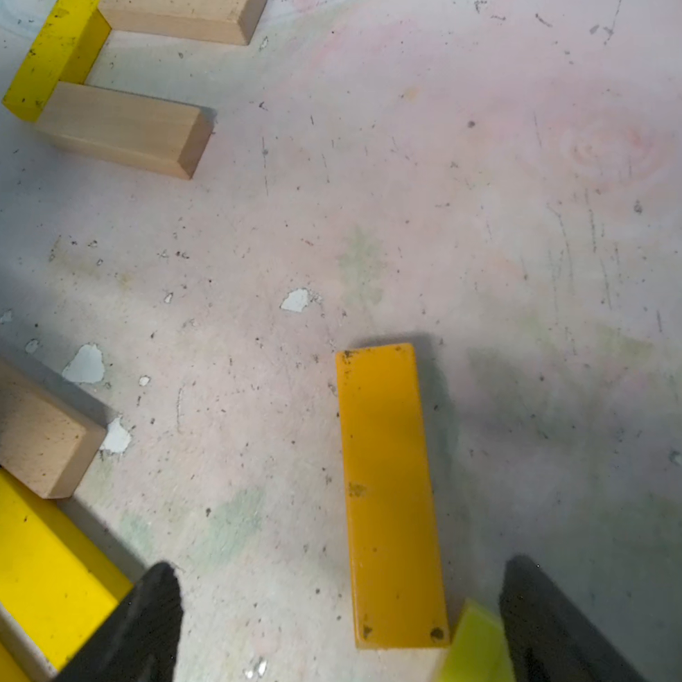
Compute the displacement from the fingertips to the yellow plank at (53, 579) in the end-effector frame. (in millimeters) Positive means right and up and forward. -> [-102, -72, +49]
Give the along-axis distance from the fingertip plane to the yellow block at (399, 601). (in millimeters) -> 31
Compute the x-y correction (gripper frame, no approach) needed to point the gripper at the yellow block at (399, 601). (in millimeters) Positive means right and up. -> [+22, -55]
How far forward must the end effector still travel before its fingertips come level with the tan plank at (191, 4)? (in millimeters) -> 224
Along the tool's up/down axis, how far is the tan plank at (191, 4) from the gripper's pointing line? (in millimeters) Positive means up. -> +113
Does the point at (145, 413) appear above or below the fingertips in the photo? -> above
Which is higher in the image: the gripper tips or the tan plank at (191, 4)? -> the tan plank at (191, 4)
